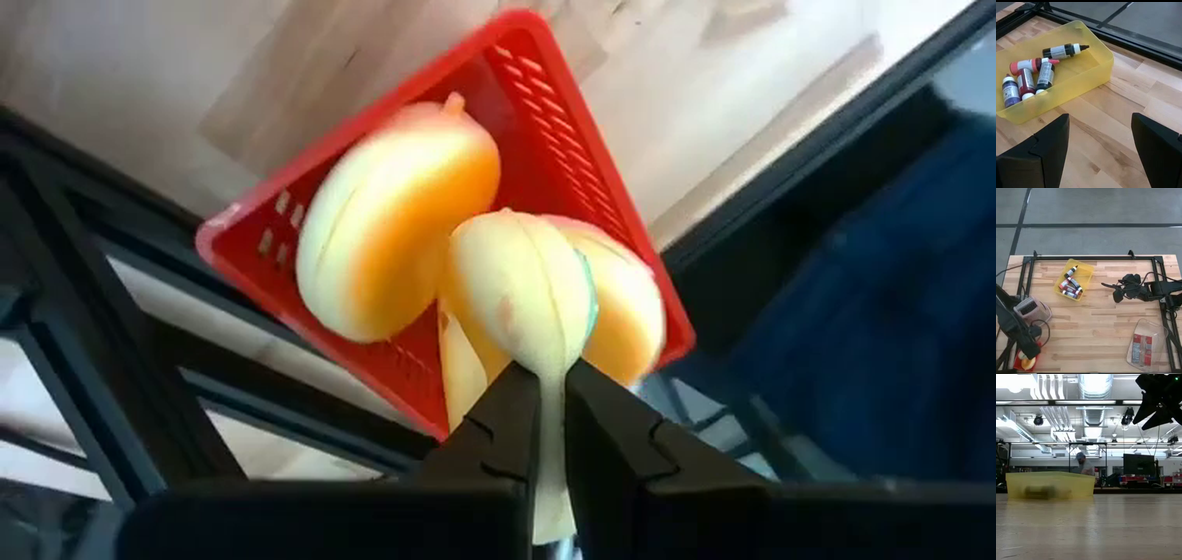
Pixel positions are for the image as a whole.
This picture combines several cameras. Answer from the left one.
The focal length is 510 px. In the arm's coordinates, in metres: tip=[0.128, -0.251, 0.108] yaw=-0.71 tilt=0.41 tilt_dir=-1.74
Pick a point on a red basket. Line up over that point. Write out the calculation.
Red basket: at (538, 87)
Going straight down, the gripper lands at: (465, 147)
Error right in the picture ≈ 0.019 m
Error up in the picture ≈ 0.033 m
Picture right, in the arm's axes = (cos(yaw), sin(yaw)) = (cos(-0.71), sin(-0.71)) = (0.758, -0.652)
Picture up, in the arm's axes = (-sin(yaw), cos(yaw)) = (0.652, 0.758)
Move = error right × picture right + error up × picture up = 0.019 × (0.758, -0.652) + 0.033 × (0.652, 0.758) = (0.036, 0.013) m
Target = tip + move = (0.128, -0.251) + (0.036, 0.013) = (0.164, -0.238) m
Distance to move = √(0.036² + 0.013²) = 0.038 m
Lined up before moving (within 0.02 m)? 0.038 ≥ 0.02, so no
